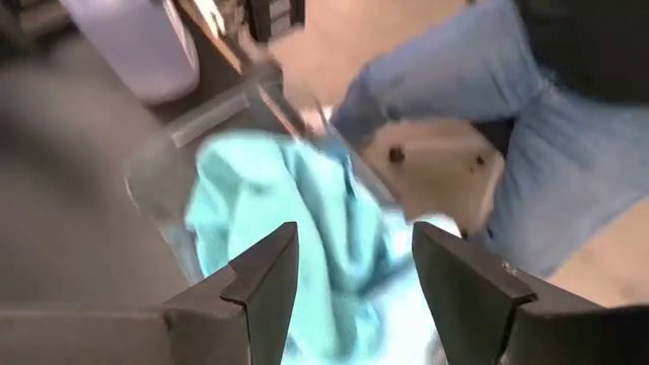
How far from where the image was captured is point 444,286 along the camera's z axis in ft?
0.277

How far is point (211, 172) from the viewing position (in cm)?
24.2

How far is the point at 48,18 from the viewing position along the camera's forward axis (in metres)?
0.412

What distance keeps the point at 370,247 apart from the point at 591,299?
129.9 centimetres

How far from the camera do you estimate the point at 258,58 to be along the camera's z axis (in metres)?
0.422

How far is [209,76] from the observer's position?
40.8 centimetres

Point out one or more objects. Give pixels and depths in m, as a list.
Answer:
- blue towel (272,203): 0.232 m
- basket (162,173): 0.360 m

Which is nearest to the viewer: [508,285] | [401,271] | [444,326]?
[508,285]

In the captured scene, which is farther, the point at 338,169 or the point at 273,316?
the point at 338,169

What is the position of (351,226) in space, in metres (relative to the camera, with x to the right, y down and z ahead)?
(0.017, 0.029, 0.230)

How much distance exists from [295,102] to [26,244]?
31.6 cm

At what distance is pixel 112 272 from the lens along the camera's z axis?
319 mm

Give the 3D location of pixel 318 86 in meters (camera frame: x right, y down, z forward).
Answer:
(-0.034, -0.410, 1.359)

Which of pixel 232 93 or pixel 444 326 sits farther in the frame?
pixel 232 93

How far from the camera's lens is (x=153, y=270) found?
32.3 centimetres

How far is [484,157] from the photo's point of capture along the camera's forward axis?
1283 mm

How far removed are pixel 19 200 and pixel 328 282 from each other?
1.145 feet

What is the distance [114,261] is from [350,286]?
252 mm
